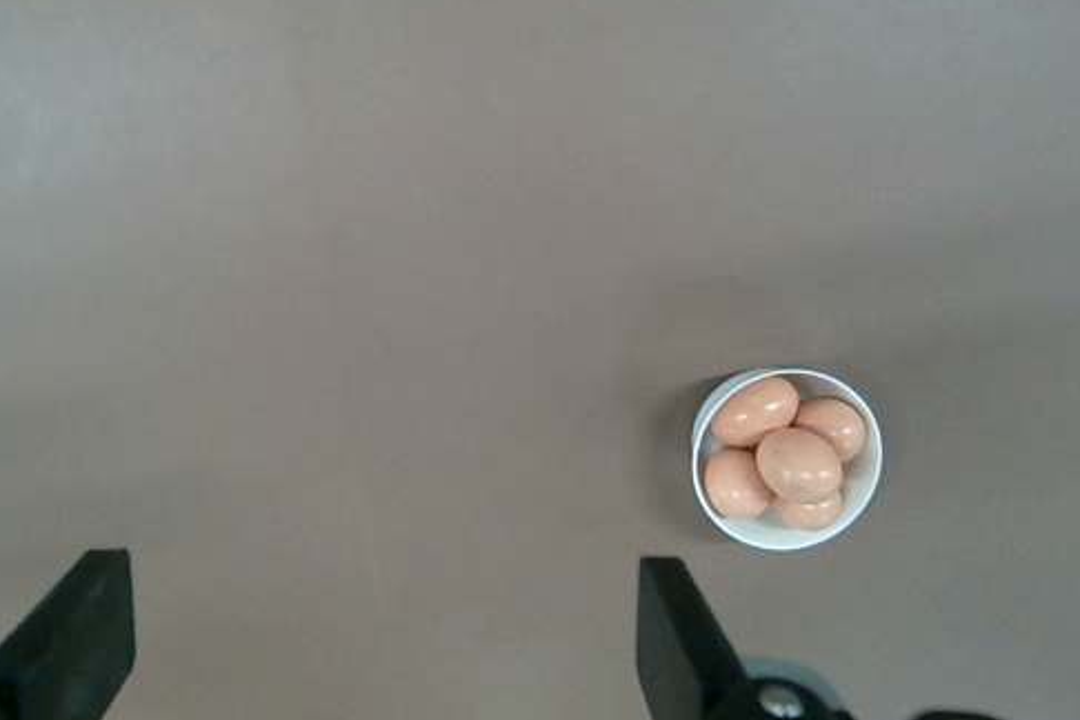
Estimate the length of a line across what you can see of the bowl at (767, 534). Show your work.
Real span ≈ 11.5 cm
Opposite edges: (692, 460), (881, 460)
Apparent span = 881 - 692 = 189 px
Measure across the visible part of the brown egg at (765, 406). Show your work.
Real span ≈ 5.6 cm
Opposite edges: (716, 436), (794, 389)
Apparent span = sqrt((794 - 716)^2 + (436 - 389)^2) = 91 px
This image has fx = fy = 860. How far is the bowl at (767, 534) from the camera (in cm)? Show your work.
Distance from the camera = focal length * real span / apparent span = 860 * 11.5 / 189 = 52.3 cm
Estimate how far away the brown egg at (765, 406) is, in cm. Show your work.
Distance from the camera = focal length * real span / apparent span = 860 * 5.6 / 91 = 52.9 cm
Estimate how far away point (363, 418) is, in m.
0.580
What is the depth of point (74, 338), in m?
0.576
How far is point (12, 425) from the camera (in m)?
0.586
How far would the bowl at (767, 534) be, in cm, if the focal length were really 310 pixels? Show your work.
Distance from the camera = focal length * real span / apparent span = 310 * 11.5 / 189 = 18.9 cm
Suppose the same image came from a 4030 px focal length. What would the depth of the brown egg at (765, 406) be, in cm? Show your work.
Distance from the camera = focal length * real span / apparent span = 4030 * 5.6 / 91 = 248.0 cm
